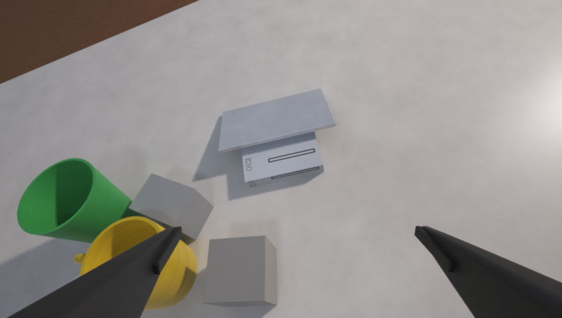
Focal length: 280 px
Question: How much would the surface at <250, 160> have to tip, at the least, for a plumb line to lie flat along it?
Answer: 90°

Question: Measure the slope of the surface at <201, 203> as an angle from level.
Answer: 90°

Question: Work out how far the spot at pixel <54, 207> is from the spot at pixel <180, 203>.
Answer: 15.8 cm

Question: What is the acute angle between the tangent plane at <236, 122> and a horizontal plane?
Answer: 17°

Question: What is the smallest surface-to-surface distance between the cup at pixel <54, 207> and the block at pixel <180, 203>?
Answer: 1.2 cm

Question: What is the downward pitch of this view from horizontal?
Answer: 58°

